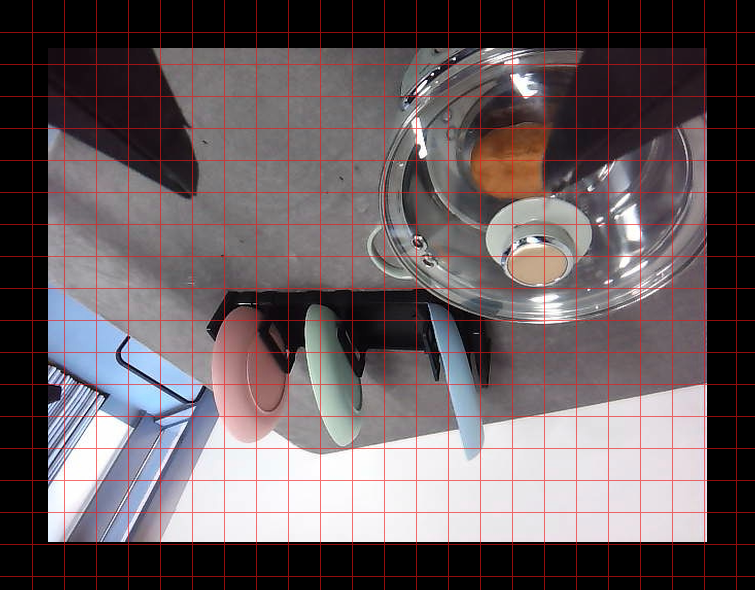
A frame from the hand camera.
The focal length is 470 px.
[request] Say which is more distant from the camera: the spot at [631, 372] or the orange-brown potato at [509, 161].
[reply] spot at [631, 372]
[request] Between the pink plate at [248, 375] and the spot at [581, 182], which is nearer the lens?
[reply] spot at [581, 182]
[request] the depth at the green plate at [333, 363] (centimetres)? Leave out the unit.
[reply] 59.8
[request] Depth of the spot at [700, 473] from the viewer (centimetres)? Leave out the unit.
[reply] 59.2
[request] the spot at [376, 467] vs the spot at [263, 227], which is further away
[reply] spot at [376, 467]
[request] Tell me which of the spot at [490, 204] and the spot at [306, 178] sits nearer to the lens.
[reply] spot at [490, 204]
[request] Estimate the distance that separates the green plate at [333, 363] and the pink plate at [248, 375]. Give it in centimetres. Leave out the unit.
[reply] 13.1
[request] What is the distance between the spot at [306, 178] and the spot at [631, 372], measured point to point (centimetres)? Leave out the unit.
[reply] 53.1
